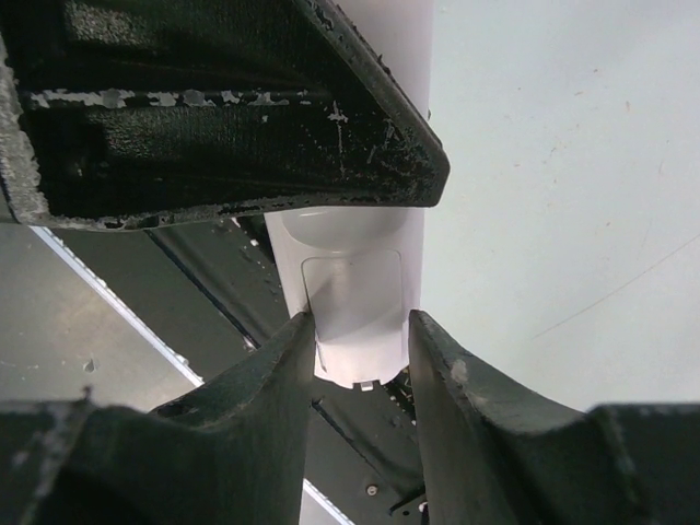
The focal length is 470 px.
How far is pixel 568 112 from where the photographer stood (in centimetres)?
32.7

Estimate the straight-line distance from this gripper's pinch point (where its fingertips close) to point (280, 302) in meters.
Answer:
0.240

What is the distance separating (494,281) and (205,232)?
230 millimetres

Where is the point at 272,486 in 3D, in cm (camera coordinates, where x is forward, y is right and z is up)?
(7.8, -1.3, -3.7)

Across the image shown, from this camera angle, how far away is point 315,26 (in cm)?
7.7

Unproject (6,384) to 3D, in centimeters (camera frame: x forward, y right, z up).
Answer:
(41.2, -29.9, -10.6)

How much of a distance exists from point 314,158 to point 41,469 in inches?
2.91

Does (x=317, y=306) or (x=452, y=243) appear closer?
(x=317, y=306)

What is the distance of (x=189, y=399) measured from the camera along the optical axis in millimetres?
77

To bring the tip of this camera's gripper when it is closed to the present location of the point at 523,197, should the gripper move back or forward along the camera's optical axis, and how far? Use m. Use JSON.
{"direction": "forward", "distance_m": 0.199}

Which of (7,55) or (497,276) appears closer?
(7,55)

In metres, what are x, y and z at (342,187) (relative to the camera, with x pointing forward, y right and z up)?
(0.101, -0.001, 0.016)

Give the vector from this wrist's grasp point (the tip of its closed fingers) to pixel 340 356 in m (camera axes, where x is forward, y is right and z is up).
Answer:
(0.008, -0.007, -0.013)

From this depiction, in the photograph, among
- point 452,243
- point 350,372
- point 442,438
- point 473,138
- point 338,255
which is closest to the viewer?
point 442,438

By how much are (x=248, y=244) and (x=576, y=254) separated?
0.256 m

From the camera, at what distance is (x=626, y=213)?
13.81 inches

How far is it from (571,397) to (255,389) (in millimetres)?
403

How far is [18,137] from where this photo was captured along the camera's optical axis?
0.070 m

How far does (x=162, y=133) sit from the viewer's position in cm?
8.6

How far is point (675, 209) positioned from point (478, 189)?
15.3 cm

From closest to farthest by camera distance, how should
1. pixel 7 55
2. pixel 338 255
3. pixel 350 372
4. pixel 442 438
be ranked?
pixel 7 55, pixel 442 438, pixel 338 255, pixel 350 372

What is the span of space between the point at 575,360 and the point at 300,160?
0.378m

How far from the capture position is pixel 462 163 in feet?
1.118

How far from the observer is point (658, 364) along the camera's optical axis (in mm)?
396

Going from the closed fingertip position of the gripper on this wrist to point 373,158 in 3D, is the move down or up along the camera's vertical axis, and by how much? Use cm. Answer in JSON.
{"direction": "up", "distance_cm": 3.9}

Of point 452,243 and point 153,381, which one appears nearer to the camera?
point 452,243

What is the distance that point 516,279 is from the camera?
37.1 cm
